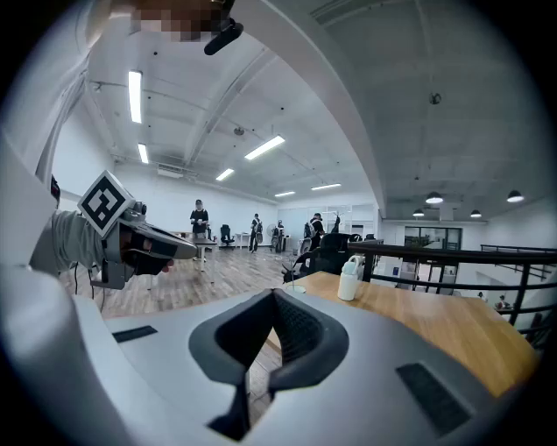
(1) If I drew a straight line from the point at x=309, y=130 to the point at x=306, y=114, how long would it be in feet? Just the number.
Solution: 1.9
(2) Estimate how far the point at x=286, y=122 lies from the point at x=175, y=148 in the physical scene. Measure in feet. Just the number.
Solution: 11.3
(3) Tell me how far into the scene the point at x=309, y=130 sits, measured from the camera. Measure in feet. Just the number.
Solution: 9.7
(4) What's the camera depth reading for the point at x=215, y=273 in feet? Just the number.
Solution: 8.5
